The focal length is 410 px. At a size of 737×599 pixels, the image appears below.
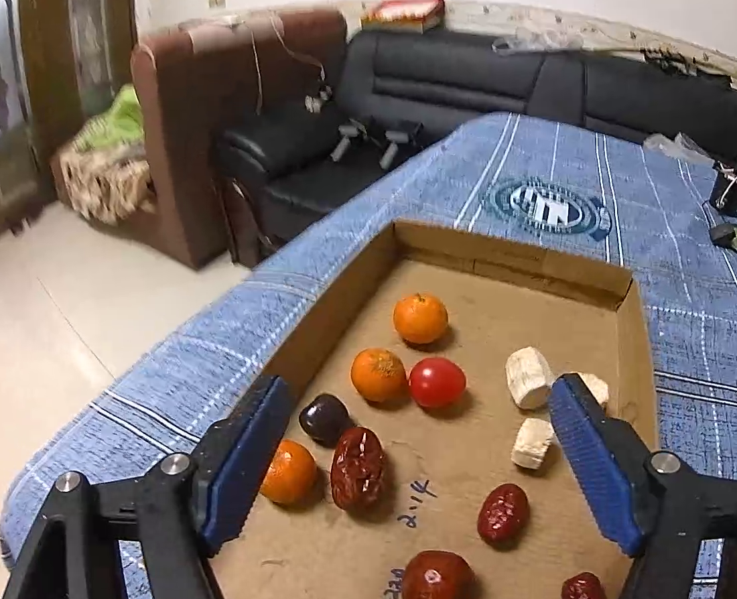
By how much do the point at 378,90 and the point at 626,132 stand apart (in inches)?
36.90

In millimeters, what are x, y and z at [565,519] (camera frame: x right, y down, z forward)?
(97, 117, 174)

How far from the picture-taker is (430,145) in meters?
1.35

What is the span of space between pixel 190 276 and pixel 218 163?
1.592 ft

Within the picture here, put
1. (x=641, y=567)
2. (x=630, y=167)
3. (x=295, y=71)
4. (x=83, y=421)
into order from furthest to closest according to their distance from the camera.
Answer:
1. (x=295, y=71)
2. (x=630, y=167)
3. (x=83, y=421)
4. (x=641, y=567)

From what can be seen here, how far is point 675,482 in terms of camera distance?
0.06 m

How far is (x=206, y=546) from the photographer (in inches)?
2.39

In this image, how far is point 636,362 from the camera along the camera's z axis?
0.739 feet

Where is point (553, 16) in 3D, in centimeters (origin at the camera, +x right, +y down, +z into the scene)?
(67.8, -107.7, 117.9)

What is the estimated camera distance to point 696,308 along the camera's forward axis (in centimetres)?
28.4

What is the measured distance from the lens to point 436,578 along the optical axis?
0.14 metres

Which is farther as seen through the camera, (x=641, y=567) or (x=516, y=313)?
(x=516, y=313)

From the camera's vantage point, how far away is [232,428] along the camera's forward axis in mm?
87

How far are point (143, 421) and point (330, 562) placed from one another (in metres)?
0.14

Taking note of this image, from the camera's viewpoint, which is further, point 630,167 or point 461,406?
point 630,167

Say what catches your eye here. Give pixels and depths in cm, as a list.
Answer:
- cardboard tray (316, 316): 26.1 cm
- tomato (437, 383): 22.2 cm

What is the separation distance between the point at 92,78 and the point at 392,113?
2.58m

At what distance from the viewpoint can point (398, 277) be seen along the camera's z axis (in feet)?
1.09
